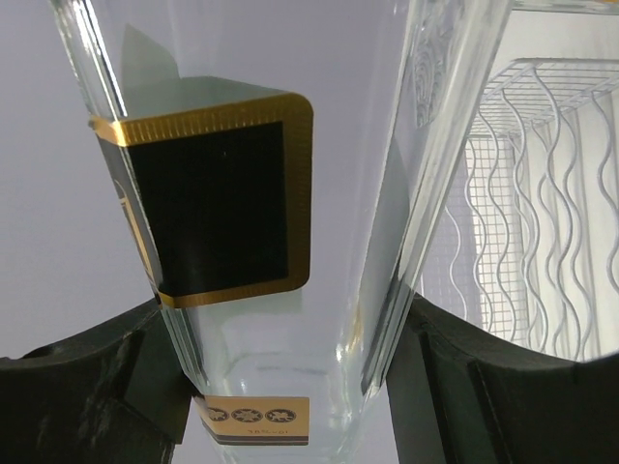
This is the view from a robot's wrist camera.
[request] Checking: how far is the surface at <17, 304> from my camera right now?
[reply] It's 52.2 centimetres away.
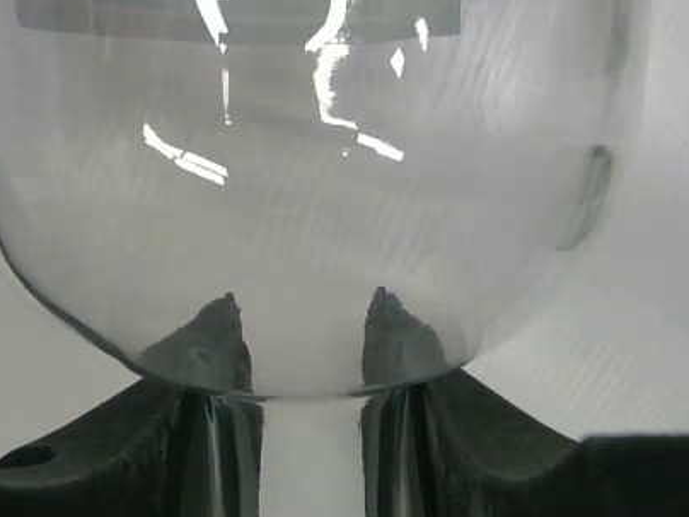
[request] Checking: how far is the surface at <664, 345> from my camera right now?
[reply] It's 25.4 centimetres away.
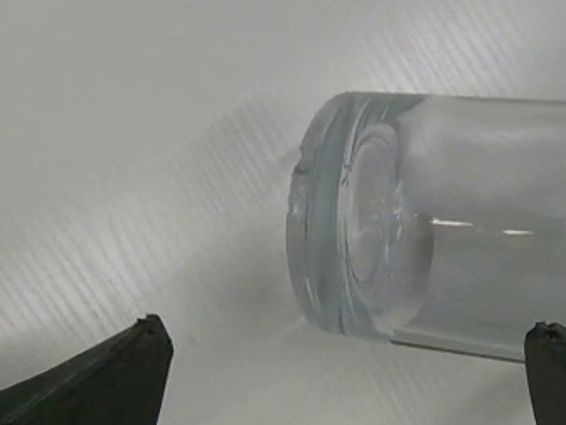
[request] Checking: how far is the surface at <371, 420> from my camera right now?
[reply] It's 29.4 centimetres away.
